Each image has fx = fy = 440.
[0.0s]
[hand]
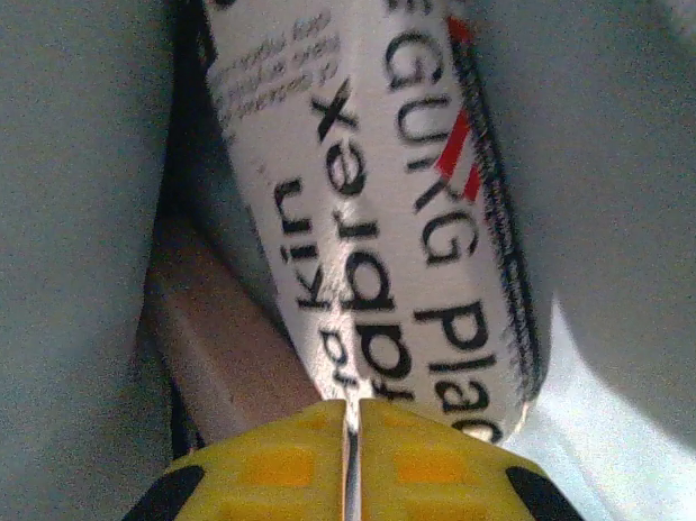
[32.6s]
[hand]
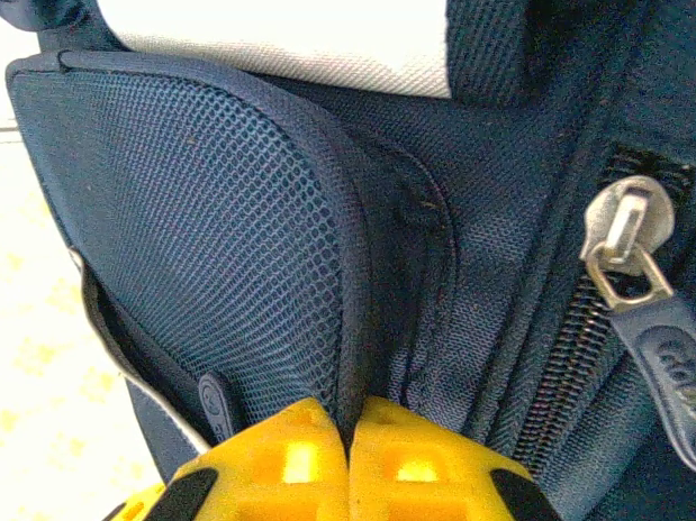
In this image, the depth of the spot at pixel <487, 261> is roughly 9 cm.
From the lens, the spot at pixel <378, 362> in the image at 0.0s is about 9 cm away.
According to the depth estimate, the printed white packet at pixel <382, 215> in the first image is 8 cm from the camera.
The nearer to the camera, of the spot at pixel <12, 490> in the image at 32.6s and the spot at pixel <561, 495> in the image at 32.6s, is the spot at pixel <561, 495> in the image at 32.6s.
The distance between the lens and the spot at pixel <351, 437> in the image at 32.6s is 8 cm.
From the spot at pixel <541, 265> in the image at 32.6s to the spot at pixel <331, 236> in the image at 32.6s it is 4 cm.
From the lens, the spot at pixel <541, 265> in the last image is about 9 cm away.
